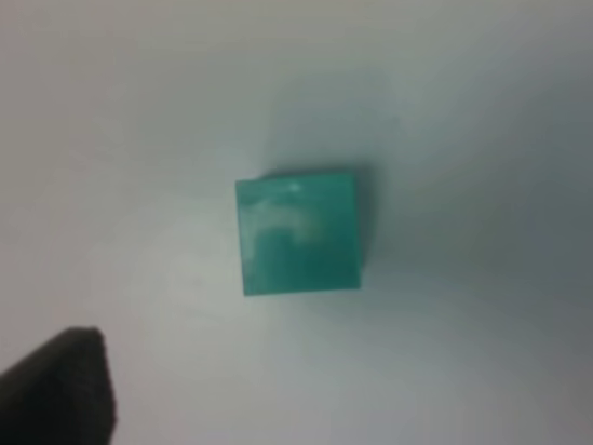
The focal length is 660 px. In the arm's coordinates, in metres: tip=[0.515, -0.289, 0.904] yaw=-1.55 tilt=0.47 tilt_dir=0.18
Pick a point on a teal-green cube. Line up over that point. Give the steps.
Teal-green cube: at (298, 234)
Going straight down, the gripper lands at: (370, 285)
Error right in the picture ≈ -0.024 m
Error up in the picture ≈ 0.020 m
Picture right, in the arm's axes = (cos(yaw), sin(yaw)) = (cos(-1.55), sin(-1.55)) = (0.021, -1.000)
Picture up, in the arm's axes = (-sin(yaw), cos(yaw)) = (1.000, 0.021)
Move = error right · picture right + error up · picture up = -0.024 · (0.021, -1.000) + 0.020 · (1.000, 0.021) = (0.019, 0.024) m
New position = tip + move = (0.515, -0.289) + (0.019, 0.024) = (0.534, -0.265) m
Distance to move = √(0.019² + 0.024²) = 0.031 m
Lined up to begin with (within 0.02 m)? 0.031 ≥ 0.02, so no
